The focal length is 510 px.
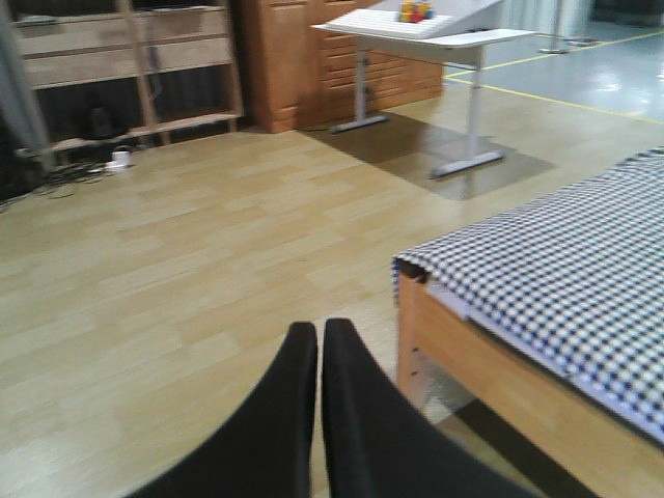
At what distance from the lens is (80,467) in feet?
3.848

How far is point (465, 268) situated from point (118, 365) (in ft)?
3.386

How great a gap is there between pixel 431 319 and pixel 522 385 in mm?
222

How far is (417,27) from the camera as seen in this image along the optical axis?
2.491 m

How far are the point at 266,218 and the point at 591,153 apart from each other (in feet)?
6.128

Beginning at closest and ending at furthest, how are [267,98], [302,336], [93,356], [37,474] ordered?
[302,336] → [37,474] → [93,356] → [267,98]

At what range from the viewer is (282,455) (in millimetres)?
67

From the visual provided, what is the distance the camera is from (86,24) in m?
2.725

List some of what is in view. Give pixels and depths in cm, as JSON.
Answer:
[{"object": "shelf", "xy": [135, 63], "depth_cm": 292.5}, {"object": "bed", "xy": [560, 269], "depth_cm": 94.8}]

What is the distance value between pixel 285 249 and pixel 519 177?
130.8 cm

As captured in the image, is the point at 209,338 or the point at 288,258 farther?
the point at 288,258

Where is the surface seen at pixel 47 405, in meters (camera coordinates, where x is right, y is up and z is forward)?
(-0.712, -0.462, 1.345)

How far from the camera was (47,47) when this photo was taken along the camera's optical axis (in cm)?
266.7

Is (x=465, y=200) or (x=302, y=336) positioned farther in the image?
(x=465, y=200)

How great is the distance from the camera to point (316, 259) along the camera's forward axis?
194.6 cm

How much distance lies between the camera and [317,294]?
5.728ft

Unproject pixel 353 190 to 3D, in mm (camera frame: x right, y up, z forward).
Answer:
(157, 182, 2518)

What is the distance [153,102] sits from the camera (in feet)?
10.576
